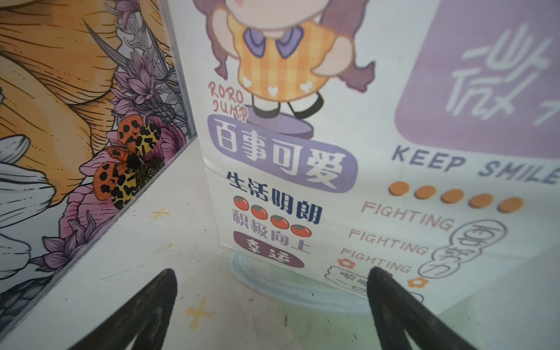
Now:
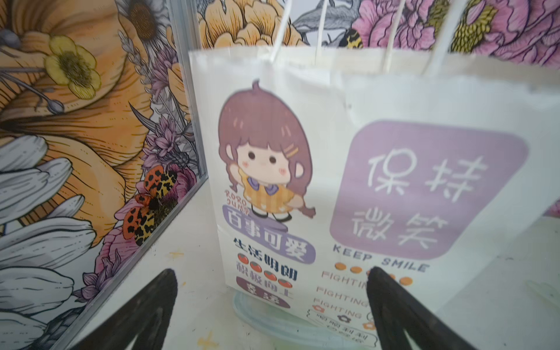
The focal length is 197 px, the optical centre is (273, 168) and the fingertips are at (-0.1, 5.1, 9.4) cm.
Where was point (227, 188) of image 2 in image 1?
[211, 78]
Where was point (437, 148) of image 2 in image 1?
out of view
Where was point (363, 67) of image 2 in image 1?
out of view
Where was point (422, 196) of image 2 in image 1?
out of view
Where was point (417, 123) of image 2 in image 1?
out of view
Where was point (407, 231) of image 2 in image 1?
out of view
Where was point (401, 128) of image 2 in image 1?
out of view
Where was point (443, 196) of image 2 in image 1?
out of view
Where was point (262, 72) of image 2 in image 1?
out of view
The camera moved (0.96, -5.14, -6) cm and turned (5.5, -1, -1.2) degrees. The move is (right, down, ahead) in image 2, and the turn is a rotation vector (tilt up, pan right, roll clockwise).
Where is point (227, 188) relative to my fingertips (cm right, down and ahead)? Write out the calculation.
Match in image 1: (211, 78)
Lens distortion: small
With the camera's turn undone = (211, 78) rotated by (-5.5, 1, 1.2) degrees = (219, 99)
Shift in y = 99 - 188 = -89 px
Pixels from centre = 99 - 168 = -69 px
Depth = (focal length * move down - pixels from centre * move ahead) / shift = (197 * (-5.14) - (-69) * (-6)) / (-89) = (-1012.58 - 414) / (-89) = -1426.58 / (-89) = 16.0 cm
Right of the camera = (x - centre x) * depth / focal length = (227 - 273) * 16.0 / 197 = -3.7 cm
Down from the camera = (y - centre y) * depth / focal length = (188 - 168) * 16.0 / 197 = 1.6 cm
From the fingertips = (right, down, depth) - fingertips = (-3.7, 1.6, 16.0) - (-0.1, 5.1, 9.4) = (-3.6, -3.5, 6.6) cm
Would the fingertips close on that exact spot? no
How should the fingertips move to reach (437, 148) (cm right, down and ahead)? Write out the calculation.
Match in image 1: out of view, so can't triangulate
Depth ~ 9.2 cm
Right of the camera = (x - centre x) * depth / focal length = (437 - 273) * 9.2 / 197 = 7.7 cm
Down from the camera = (y - centre y) * depth / focal length = (148 - 168) * 9.2 / 197 = -0.9 cm
From the fingertips = (right, down, depth) - fingertips = (7.7, -0.9, 9.2) - (-0.1, 5.1, 9.4) = (7.8, -6.0, -0.2) cm
Would the fingertips close on that exact spot? no
